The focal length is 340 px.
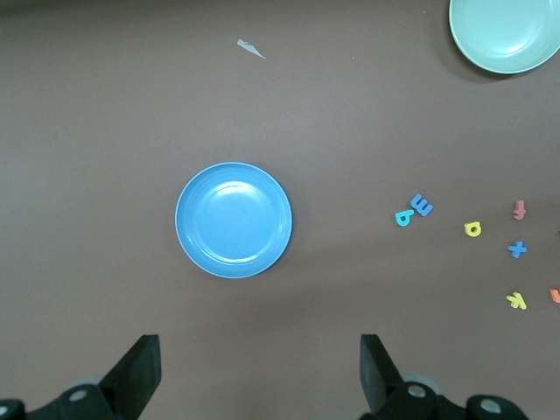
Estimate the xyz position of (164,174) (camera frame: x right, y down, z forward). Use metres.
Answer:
(-0.206, -0.069, 0.591)

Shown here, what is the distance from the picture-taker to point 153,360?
0.473ft

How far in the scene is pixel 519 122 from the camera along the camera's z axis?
1.884 ft

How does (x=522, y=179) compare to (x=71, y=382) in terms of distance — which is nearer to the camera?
(x=522, y=179)

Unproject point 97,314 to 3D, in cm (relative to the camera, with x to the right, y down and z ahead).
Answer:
(-34.0, 18.5, 61.7)

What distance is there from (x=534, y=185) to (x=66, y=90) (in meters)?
0.828

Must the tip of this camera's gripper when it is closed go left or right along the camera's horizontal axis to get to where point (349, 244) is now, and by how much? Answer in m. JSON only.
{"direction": "right", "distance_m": 0.128}

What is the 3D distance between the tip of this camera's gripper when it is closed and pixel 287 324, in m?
0.470

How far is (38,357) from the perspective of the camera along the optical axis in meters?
0.626

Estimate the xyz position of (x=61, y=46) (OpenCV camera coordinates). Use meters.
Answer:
(-0.377, -0.285, 0.573)

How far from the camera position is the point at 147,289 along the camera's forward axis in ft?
2.005

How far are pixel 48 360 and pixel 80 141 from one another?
41.0 centimetres

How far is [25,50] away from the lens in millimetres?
574

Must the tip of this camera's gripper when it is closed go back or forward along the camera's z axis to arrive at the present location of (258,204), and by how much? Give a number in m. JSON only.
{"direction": "forward", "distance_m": 0.424}

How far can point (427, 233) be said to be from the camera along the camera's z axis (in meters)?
0.595

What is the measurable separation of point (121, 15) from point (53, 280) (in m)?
0.481

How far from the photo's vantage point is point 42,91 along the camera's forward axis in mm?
580

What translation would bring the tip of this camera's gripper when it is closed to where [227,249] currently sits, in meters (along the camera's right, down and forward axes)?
(-0.086, 0.001, 0.431)

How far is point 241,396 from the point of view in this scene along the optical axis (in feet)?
2.062

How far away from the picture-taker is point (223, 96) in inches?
22.72

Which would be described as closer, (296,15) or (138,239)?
(296,15)

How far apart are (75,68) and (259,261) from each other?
0.456 meters

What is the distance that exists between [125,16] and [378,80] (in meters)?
0.441

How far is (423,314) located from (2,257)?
0.770m
